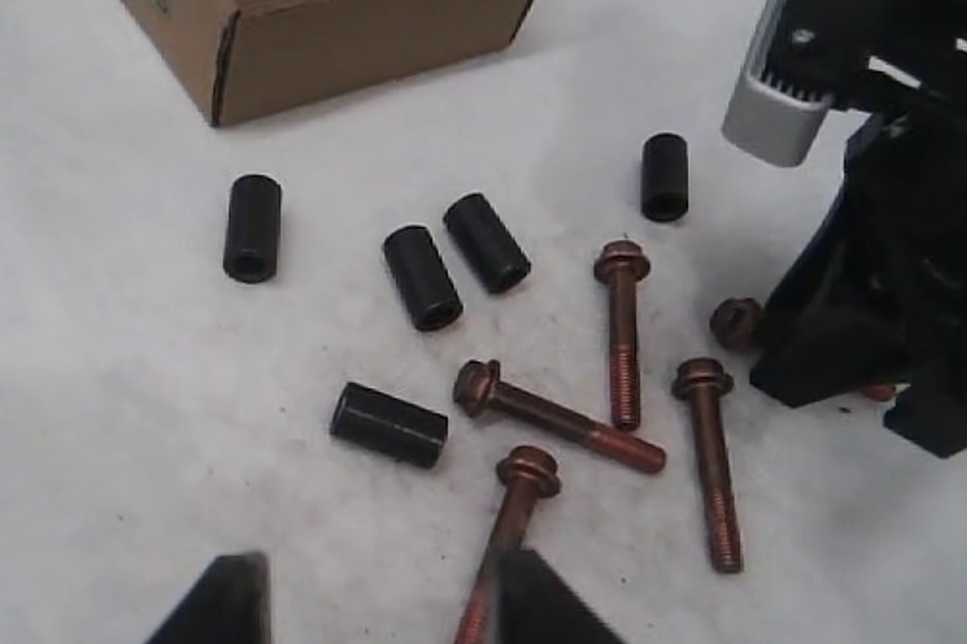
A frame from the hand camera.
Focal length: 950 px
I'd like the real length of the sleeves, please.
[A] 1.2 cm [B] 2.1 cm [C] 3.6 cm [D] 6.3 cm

[C] 3.6 cm

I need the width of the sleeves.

1.8 cm

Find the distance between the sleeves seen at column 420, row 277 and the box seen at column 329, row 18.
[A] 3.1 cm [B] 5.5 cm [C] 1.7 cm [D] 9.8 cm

[D] 9.8 cm

